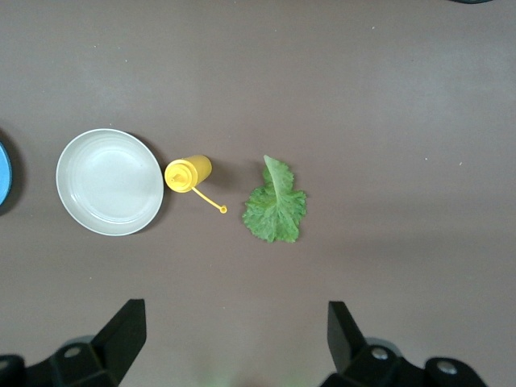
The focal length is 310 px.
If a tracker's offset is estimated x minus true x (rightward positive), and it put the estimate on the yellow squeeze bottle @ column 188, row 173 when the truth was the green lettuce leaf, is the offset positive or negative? negative
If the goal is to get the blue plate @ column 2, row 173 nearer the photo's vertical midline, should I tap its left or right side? left
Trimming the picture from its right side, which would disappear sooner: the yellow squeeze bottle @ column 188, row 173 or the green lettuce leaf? the green lettuce leaf
